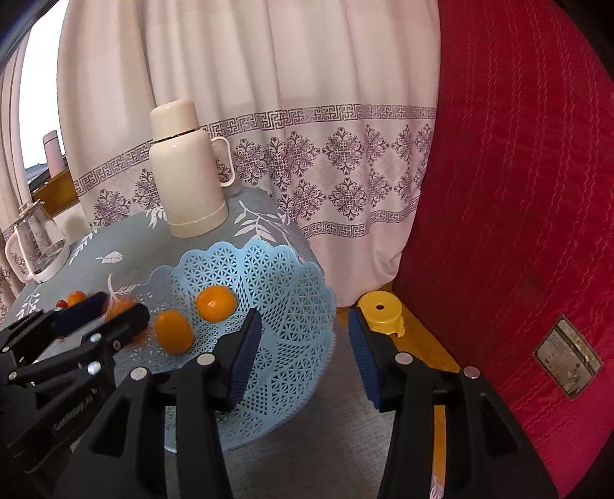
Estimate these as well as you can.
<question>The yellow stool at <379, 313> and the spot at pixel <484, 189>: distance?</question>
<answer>25.3 inches.</answer>
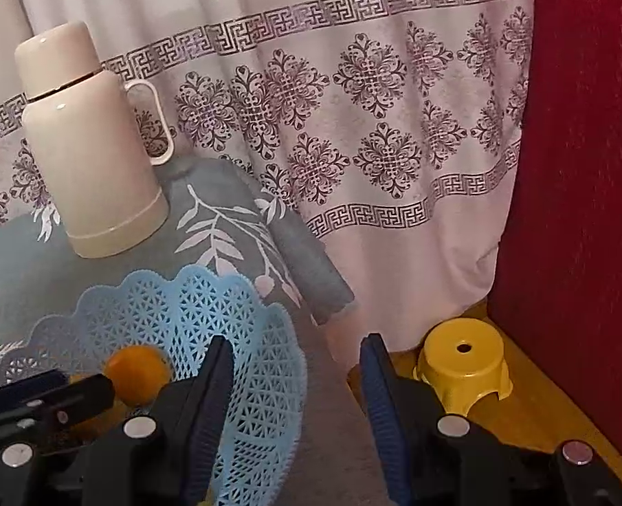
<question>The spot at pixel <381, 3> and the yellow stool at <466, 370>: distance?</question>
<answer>30.3 inches.</answer>
